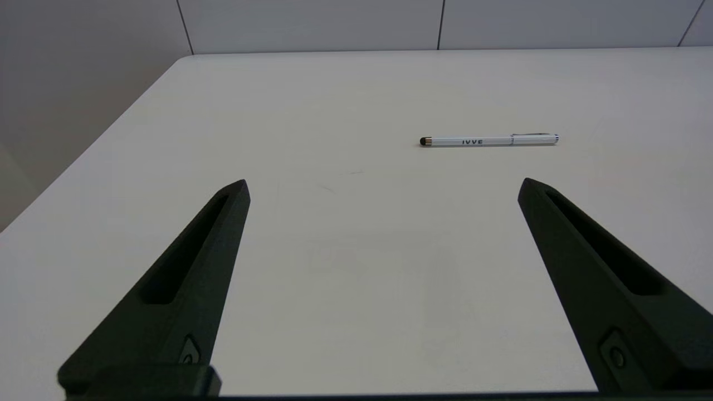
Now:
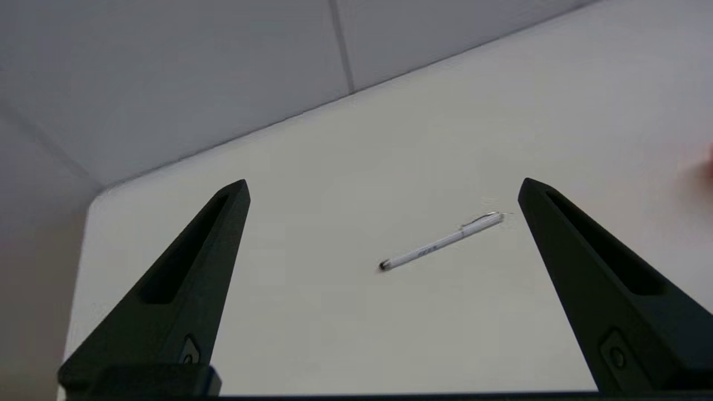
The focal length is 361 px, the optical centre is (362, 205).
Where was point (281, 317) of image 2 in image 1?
[310, 152]
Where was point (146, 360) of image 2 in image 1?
on the gripper
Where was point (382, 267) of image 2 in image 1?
[422, 142]
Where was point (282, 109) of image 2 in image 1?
[369, 40]
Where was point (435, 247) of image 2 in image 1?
[481, 144]
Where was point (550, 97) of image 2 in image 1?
[630, 86]
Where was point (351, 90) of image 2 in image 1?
[436, 47]
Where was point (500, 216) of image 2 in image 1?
[554, 138]
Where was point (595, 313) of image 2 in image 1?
on the gripper
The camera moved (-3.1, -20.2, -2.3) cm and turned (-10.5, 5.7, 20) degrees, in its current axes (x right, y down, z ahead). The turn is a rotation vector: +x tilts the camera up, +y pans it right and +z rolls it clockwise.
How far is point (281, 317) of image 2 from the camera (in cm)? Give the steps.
Match in image 1: (310, 152)
Lens distortion: small
Corrected for the turn = (310, 152) rotated by (10.5, -5.7, -20) degrees = (242, 110)
Parallax in y = 110 - 317 = -207 px
Pixels from centre = 110 - 205 = -95 px
Depth = (focal length * move down - pixels from centre * move ahead) / parallax = (361 * (-20.2) - (-95) * (-2.3)) / (-207) = (-7292.2 - 218.5) / (-207) = -7510.7 / (-207) = 36.3 cm
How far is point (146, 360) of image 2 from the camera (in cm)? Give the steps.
Match in image 1: it moves with the camera, so can't triangulate
Depth by eye ≈ 6.1 cm
